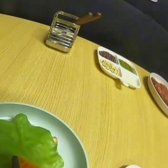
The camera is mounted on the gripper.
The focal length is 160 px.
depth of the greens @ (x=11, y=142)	144 mm.
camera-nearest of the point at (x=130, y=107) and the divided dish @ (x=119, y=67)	The point at (x=130, y=107).
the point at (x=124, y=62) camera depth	540 mm.
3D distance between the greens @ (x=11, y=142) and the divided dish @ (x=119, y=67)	408 mm.
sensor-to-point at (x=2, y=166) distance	117 mm.
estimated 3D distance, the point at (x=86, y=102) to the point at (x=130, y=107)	138 mm.
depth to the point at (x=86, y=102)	323 mm.
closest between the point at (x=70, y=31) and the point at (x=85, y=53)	The point at (x=70, y=31).
